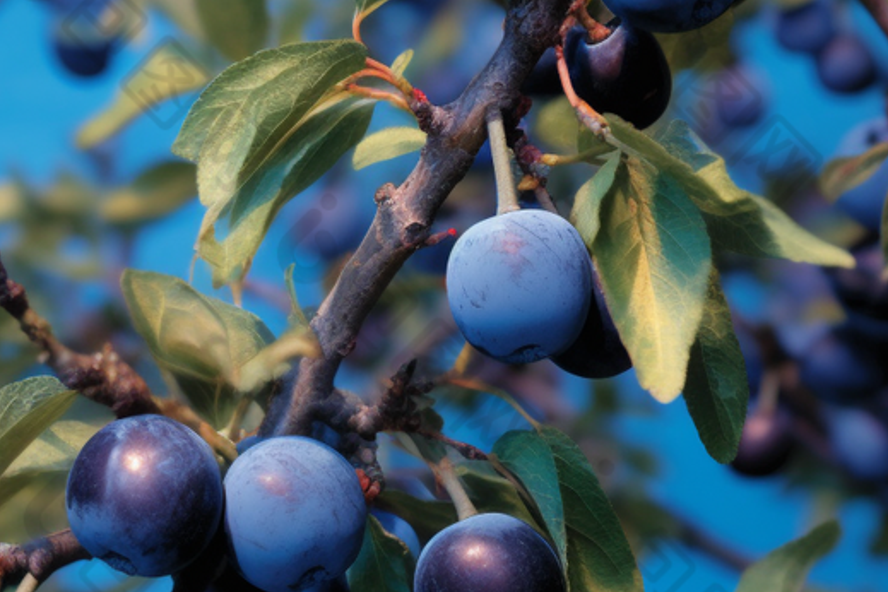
From this vantage point, how far off is the dark blue plum @ <144, 495>?
Answer: ~22.4cm
From this vantage point, how far off is the green leaf @ <586, 572>?
Answer: ~25.1cm
From this vantage point, how far off is the cluster of plums @ <307, 541>?
Answer: ~22.8cm
From this vantage point, how far off is point <531, 286>?
Answer: ~22.3cm
